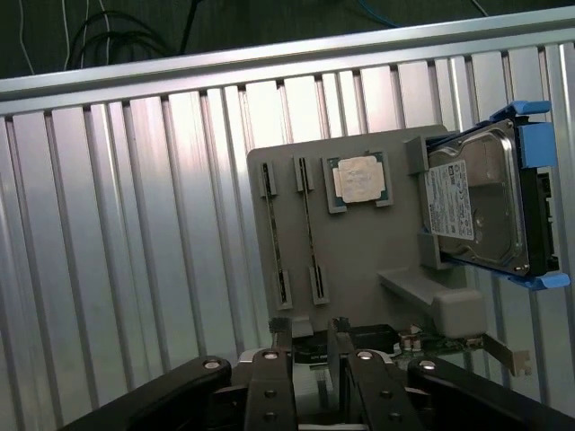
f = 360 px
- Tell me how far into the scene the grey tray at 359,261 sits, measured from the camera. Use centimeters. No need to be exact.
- about 36 cm
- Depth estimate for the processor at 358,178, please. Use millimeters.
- about 346 mm
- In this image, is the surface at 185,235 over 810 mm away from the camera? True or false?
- false
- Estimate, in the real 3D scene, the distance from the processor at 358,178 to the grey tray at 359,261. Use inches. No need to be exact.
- about 3 in
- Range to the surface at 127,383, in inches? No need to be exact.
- about 14 in
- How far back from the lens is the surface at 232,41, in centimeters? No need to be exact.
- about 120 cm
